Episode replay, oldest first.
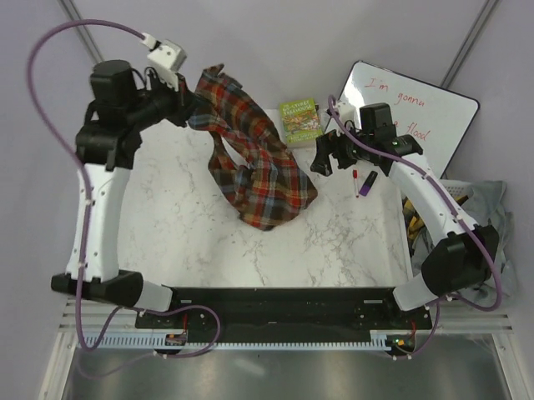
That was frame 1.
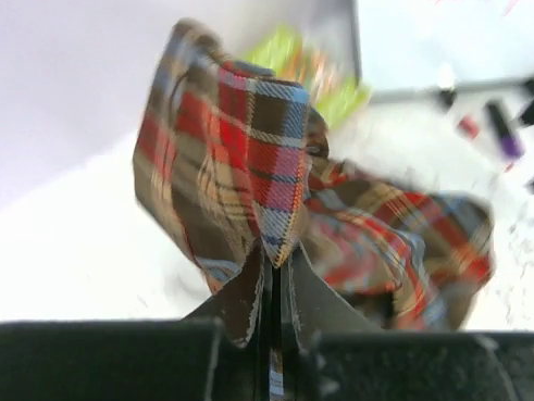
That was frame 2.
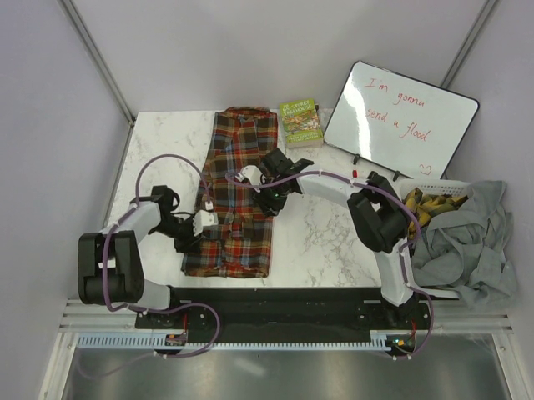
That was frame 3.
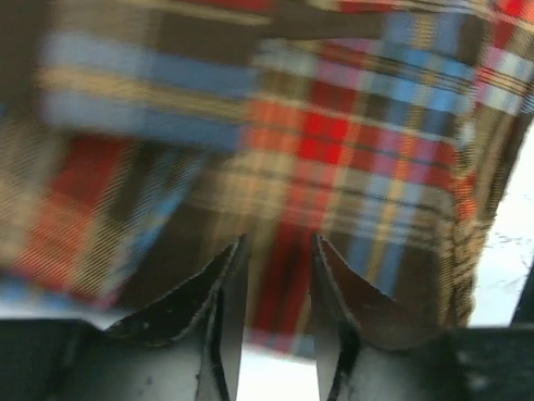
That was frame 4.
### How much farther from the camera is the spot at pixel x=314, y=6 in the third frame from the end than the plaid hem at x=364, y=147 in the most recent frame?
0.568 meters

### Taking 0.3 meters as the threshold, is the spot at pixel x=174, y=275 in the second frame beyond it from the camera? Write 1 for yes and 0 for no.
1

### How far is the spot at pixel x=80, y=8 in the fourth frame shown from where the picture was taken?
0.117 meters

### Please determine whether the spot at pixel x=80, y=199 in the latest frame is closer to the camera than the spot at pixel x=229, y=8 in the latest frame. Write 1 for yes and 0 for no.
0

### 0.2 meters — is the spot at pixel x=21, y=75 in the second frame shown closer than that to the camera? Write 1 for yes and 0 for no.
0

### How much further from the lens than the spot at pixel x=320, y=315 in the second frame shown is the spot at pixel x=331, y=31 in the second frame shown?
0.690 meters

